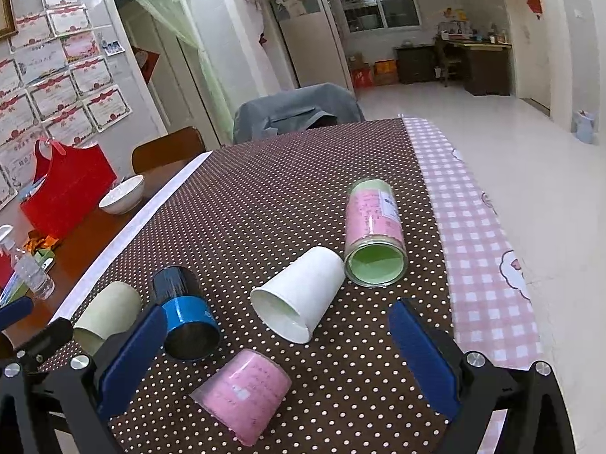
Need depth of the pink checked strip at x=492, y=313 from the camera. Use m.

0.208 m

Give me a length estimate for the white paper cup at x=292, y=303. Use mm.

105 mm

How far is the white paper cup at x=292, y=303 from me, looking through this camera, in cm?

23.4 cm

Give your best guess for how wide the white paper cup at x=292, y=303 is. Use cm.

5.9 cm

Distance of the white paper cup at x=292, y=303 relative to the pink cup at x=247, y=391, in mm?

85 mm

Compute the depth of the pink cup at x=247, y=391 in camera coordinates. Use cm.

18.7 cm

